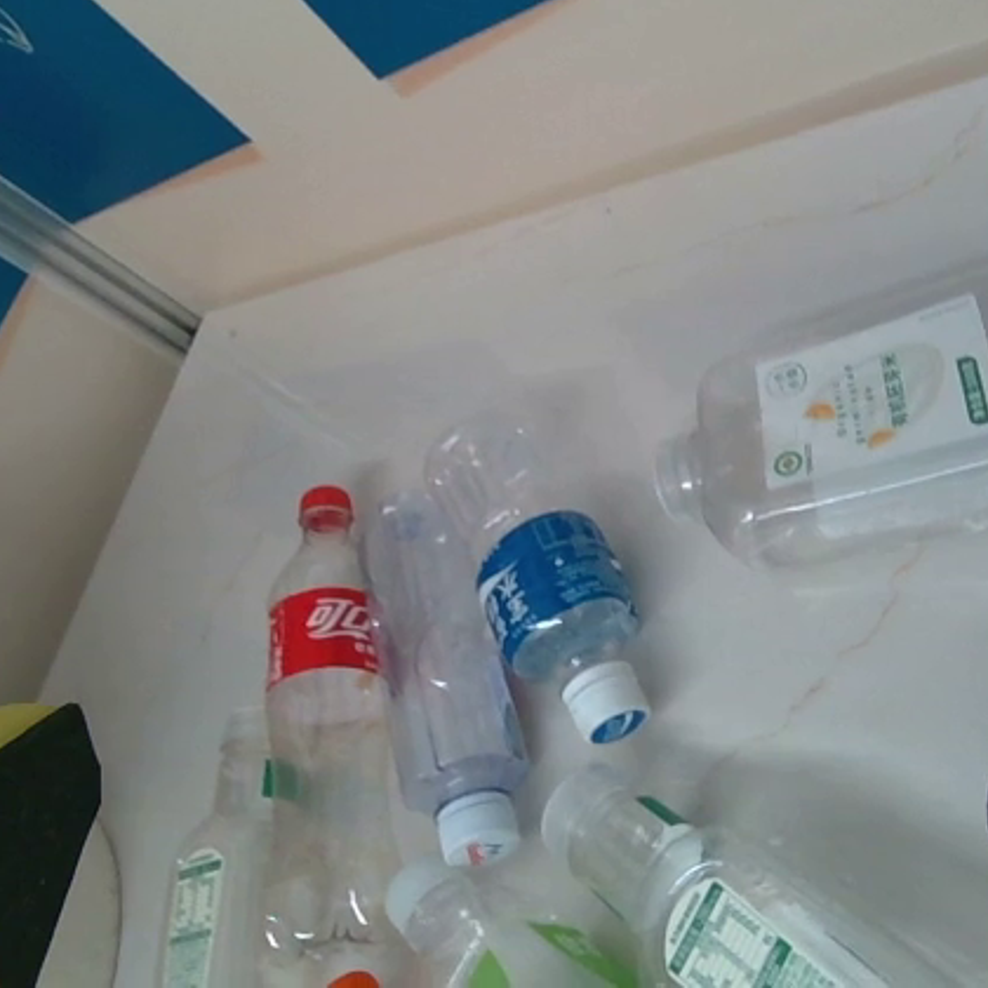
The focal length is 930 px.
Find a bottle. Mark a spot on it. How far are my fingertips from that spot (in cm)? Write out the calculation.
Where the fingertips would meet: pixel (542, 754), depth ≈ 9.4 cm
Bottle: pixel (551, 586), depth ≈ 37.9 cm
Forward = object depth - fingertip depth = 37.9 - 9.4 = 28.5 cm
Right of the fingertips ≈ 0.8 cm
Down from the fingertips ≈ 3.3 cm
Distance = sqrt(forward^2 + right^2 + down^2) = sqrt(28.5^2 + 0.8^2 + 3.3^2) = 28.7 cm
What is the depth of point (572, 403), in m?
0.505
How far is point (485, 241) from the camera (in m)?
0.628
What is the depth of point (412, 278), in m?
0.660
